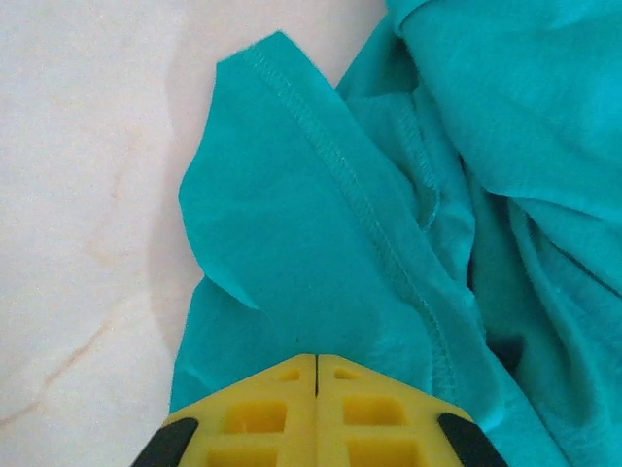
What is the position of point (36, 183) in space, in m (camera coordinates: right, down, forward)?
(-0.099, -0.018, 0.136)

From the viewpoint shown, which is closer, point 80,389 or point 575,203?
point 575,203

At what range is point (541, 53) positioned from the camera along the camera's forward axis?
0.337ft

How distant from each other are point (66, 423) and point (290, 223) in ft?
0.325

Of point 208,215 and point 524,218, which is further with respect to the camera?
point 208,215

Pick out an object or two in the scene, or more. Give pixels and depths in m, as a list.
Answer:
- t-shirt [322, 223]: 0.115 m

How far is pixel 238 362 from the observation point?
0.114 meters

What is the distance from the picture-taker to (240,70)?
13.7 centimetres

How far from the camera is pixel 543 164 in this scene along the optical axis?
0.095 metres

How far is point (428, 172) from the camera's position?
116 millimetres

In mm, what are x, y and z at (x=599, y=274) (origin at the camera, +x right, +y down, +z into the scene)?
(71, 10, 93)

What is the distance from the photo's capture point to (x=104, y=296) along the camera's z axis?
132 millimetres

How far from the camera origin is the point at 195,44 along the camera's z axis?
15.3 cm

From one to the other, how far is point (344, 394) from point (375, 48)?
0.384 feet

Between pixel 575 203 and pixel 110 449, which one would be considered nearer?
pixel 575 203

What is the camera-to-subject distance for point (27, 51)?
0.144m

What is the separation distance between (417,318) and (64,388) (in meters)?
0.117

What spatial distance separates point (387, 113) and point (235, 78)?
5.6cm
